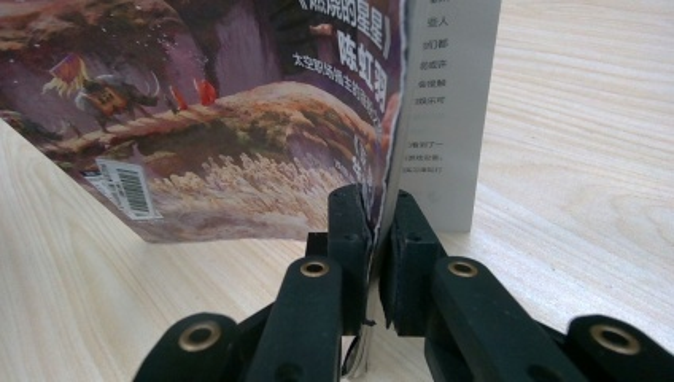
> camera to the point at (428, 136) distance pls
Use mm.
It's about 119 millimeters away.
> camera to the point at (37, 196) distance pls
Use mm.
It's about 256 millimeters away.
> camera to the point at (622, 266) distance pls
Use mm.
It's about 143 millimeters away.
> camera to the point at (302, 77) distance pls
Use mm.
It's about 86 millimeters away.
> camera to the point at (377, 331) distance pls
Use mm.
It's about 142 millimeters away.
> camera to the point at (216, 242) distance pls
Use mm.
It's about 193 millimeters away.
